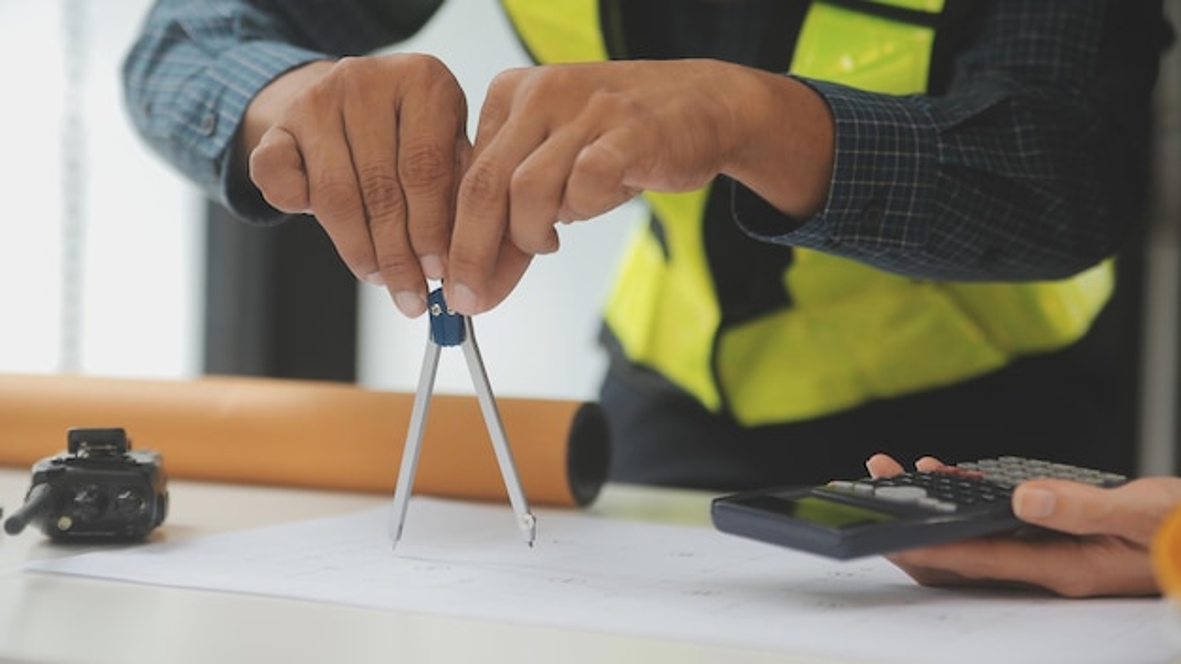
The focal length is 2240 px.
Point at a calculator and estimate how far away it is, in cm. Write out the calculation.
Location: (891, 506)
Opposite edges: (717, 529), (1125, 480)
Apparent size = √((1125 - 717)² + (529 - 480)²) = 411 px
Real size ≈ 14.0 cm
Distance = focal length · real size / apparent size = 2240 · 14.0 / 411 = 76.3 cm
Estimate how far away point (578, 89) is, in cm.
82.7
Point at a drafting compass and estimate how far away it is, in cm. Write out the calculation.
Location: (487, 404)
Opposite edges: (438, 289), (531, 546)
Apparent size = √((531 - 438)² + (546 - 289)²) = 273 px
Real size ≈ 10.3 cm
Distance = focal length · real size / apparent size = 2240 · 10.3 / 273 = 84.5 cm
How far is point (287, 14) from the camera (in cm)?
124.8
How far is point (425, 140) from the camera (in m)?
0.853
